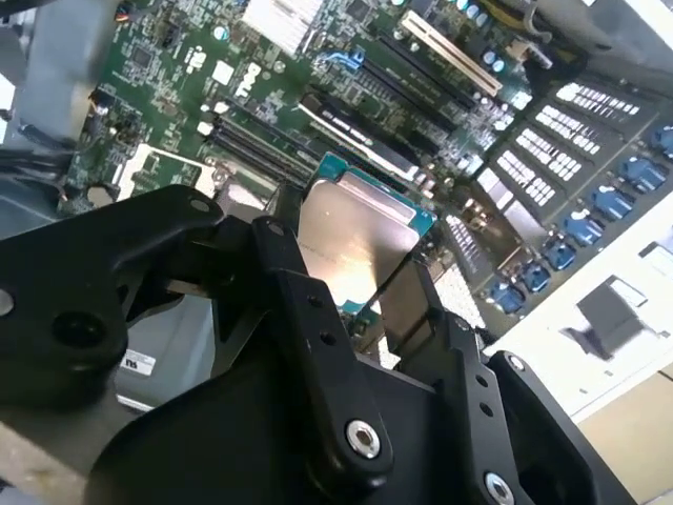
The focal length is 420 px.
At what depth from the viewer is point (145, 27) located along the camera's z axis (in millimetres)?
289

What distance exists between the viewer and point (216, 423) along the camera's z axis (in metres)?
0.063

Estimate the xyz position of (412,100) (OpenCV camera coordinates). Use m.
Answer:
(0.059, -0.115, 0.316)

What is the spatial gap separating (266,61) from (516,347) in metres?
0.258

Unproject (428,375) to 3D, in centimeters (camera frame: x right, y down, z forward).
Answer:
(2.3, 3.1, 10.5)

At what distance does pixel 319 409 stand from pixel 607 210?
0.231m

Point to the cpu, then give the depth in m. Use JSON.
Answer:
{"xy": [357, 235], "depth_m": 0.141}

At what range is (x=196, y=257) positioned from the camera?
104mm

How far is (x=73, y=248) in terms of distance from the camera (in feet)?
0.241

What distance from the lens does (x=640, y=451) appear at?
2.051 meters

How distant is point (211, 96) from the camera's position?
31.4 cm

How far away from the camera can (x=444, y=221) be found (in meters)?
0.358

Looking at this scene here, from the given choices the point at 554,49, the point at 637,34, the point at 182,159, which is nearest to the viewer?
the point at 637,34

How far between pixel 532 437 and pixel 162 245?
0.315ft

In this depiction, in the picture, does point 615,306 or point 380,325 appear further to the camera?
point 380,325

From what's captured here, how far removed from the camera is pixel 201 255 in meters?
0.104

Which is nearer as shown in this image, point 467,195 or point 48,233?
point 48,233

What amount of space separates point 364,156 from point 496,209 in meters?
0.110
